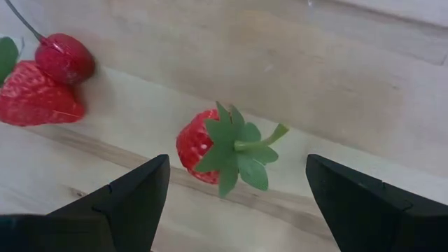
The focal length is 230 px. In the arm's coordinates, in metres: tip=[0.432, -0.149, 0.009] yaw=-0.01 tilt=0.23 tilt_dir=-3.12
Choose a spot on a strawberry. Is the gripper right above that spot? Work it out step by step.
Strawberry: pixel (211, 150)
Spot straight below the gripper: (245, 163)
Error right in the picture: about -0.010 m
Error up in the picture: about 0.018 m
Picture right, in the arm's axes = (cos(yaw), sin(yaw)) = (cos(-0.01), sin(-0.01)) = (1.000, -0.010)
Picture up, in the arm's axes = (-sin(yaw), cos(yaw)) = (0.010, 1.000)
Move = error right * picture right + error up * picture up = -0.010 * (1.000, -0.010) + 0.018 * (0.010, 1.000) = (-0.010, 0.018) m
Goal = tip + move = (0.432, -0.149) + (-0.010, 0.018) = (0.422, -0.131) m
Distance to move = sqrt((-0.010)^2 + 0.018^2) = 0.021 m
Lined up (within 0.02 m)? 0.021 >= 0.02, so no
